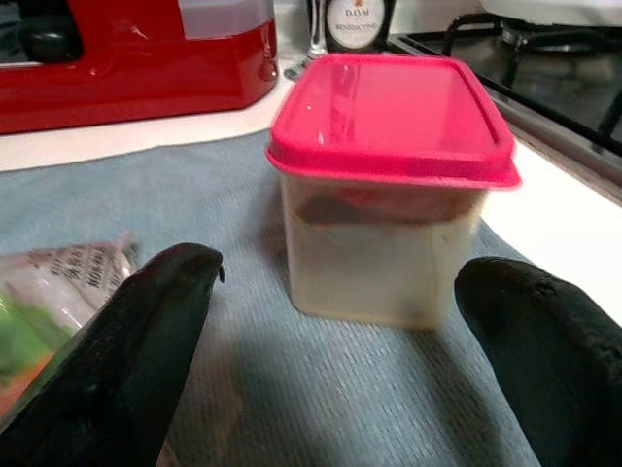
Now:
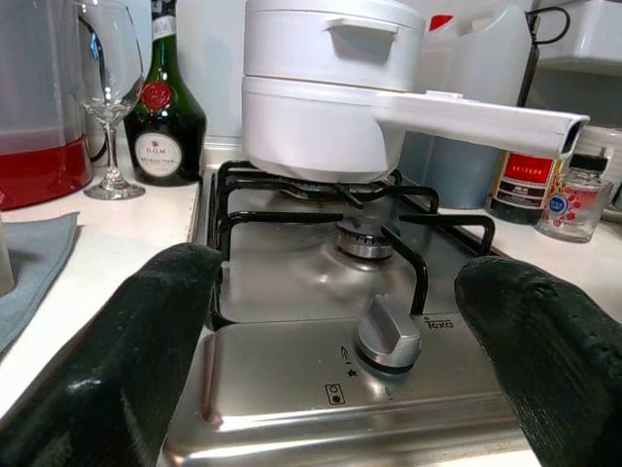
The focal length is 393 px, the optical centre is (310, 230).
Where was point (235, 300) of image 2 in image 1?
out of view
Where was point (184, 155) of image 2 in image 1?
[384, 16]
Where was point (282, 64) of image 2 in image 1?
out of view
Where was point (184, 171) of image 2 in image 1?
[379, 39]
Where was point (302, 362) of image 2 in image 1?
out of view
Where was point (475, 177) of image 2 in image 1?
out of view
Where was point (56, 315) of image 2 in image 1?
[517, 230]
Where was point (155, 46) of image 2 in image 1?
out of view
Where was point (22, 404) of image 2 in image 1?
on the gripper
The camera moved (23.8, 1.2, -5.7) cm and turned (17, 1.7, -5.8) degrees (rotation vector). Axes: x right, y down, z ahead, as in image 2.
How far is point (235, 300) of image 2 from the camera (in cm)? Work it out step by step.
Same point in image 1: out of view, so can't triangulate
Depth ~ 24.8 cm
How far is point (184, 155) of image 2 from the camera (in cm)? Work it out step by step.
Same point in image 1: (384, 16)
Lens distortion: small
Corrected for the turn = (384, 16) rotated by (-17, -1.7, 5.8) degrees = (379, 157)
Disparity in x = 379 - 184 = 195 px
Pixels from centre = 379 - 310 = 69 px
Depth = (focal length * move right - pixels from centre * move ahead) / disparity = (393 * 23.8 - 69 * (-5.7)) / 195 = (9353.4 - (-393.3)) / 195 = 9746.7 / 195 = 50.0 cm
